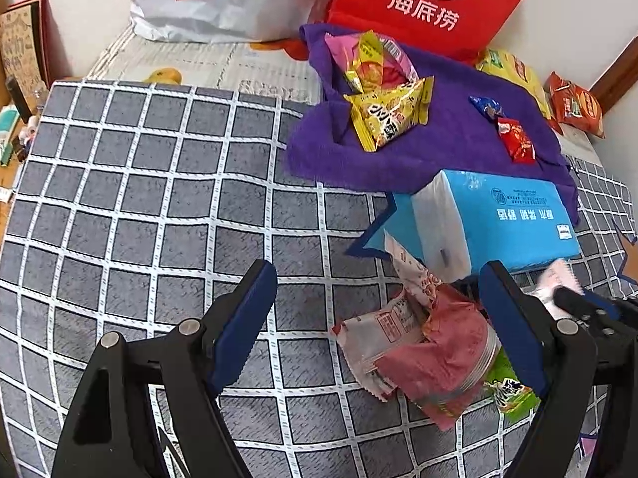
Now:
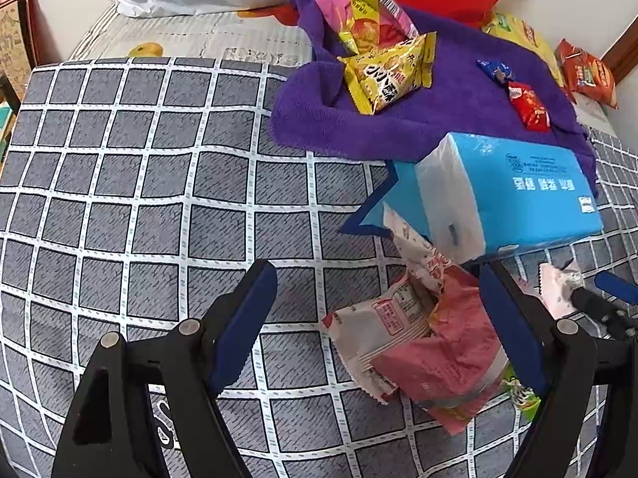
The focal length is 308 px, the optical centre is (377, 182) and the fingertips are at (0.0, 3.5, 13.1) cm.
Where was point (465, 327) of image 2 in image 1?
[453, 334]
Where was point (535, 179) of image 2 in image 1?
[517, 210]
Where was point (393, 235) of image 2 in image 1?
[392, 258]
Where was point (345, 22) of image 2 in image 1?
[352, 62]
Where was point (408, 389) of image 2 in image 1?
[405, 387]
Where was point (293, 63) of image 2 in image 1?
[303, 98]
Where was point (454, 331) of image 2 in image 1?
[445, 338]
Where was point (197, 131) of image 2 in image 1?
[219, 159]
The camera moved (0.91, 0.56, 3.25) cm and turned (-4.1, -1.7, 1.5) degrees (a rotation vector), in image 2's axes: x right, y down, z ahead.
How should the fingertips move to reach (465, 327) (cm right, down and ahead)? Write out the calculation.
In image 1: (453, 334)
Lens distortion: too large to triangulate
Estimated depth ≈ 14.1 cm
Right of the camera ≈ 4.5 cm
Down from the camera ≈ 7.4 cm
Offset = (right, down, depth) − fingertips = (4.5, 7.4, 14.1) − (0.0, 3.5, 13.1) = (4.5, 3.9, 1.0) cm
Between the fingers? no
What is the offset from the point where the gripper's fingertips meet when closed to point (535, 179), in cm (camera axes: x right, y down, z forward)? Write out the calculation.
In image 1: (517, 210)
Lens distortion: too large to triangulate
Estimated depth ≈ 20.6 cm
Right of the camera ≈ 11.6 cm
Down from the camera ≈ -0.3 cm
Offset = (right, down, depth) − fingertips = (11.6, -0.3, 20.6) − (0.0, 3.5, 13.1) = (11.6, -3.8, 7.5) cm
Between the fingers? no
